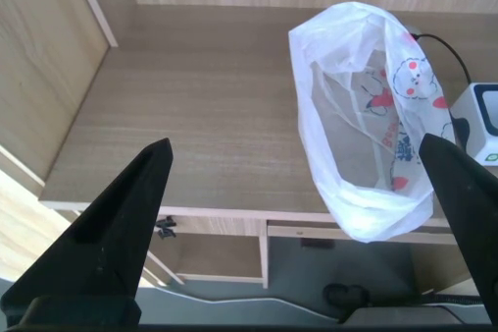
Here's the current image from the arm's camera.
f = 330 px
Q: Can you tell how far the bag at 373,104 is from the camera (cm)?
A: 54.5 centimetres
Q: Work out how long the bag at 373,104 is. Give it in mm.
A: 339 millimetres
